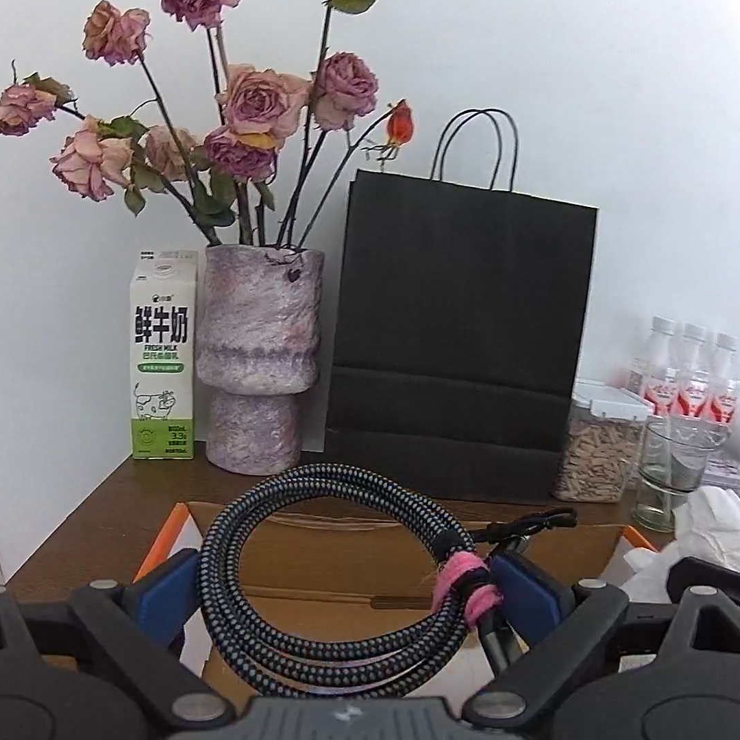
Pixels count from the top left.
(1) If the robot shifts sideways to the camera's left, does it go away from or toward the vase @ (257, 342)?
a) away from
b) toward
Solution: b) toward
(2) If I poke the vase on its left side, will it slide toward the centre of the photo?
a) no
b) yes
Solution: b) yes
